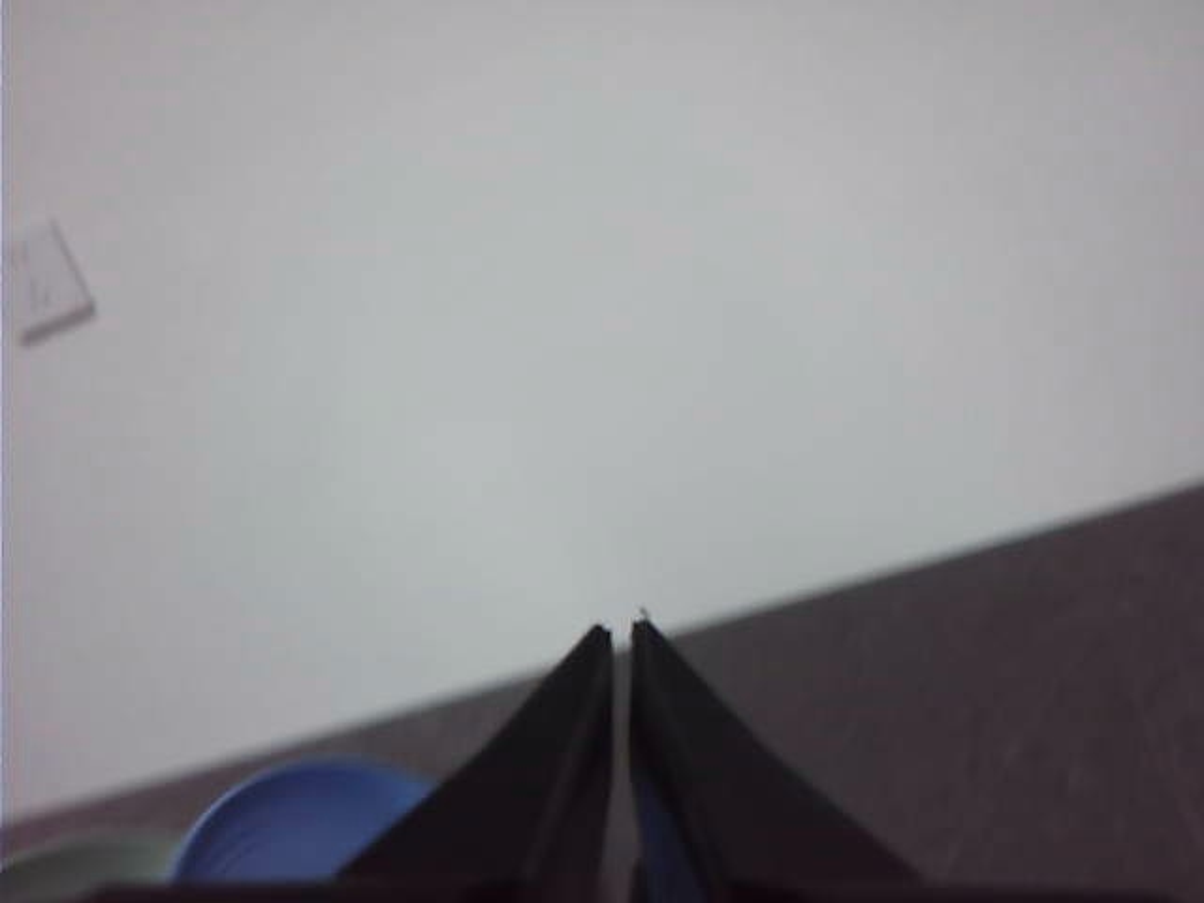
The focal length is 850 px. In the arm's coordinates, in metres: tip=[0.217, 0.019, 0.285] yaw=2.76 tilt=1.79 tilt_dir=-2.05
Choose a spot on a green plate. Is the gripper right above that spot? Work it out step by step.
Green plate: at (76, 860)
Where the gripper would land: below the image
Gap right in the image ~ -0.320 m
Gap up in the image ~ 0.265 m
Image right, in the arm's axes = (cos(yaw), sin(yaw)) = (cos(2.76), sin(2.76)) = (-0.928, 0.372)
Image up, in the arm's axes = (-sin(yaw), cos(yaw)) = (-0.372, -0.928)
Move = gap right * image right + gap up * image up = -0.320 * (-0.928, 0.372) + 0.265 * (-0.372, -0.928) = (0.198, -0.365) m
Goal = tip + move = (0.217, 0.019) + (0.198, -0.365) = (0.415, -0.346) m
Distance to move = sqrt(0.198**2 + (-0.365)**2) = 0.415 m
Lined up (within 0.02 m)? 0.415 >= 0.02, so no
